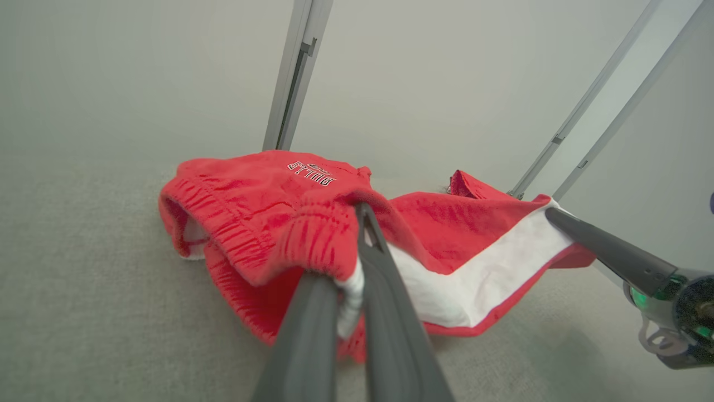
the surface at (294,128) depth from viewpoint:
61.9 cm
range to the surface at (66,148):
45.5 cm
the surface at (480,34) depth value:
66.5 cm
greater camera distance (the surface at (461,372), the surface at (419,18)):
the surface at (419,18)
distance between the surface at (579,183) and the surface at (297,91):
114.0 cm
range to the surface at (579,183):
106.4 cm
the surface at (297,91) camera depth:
57.4 cm
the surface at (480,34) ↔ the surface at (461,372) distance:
73.9 cm
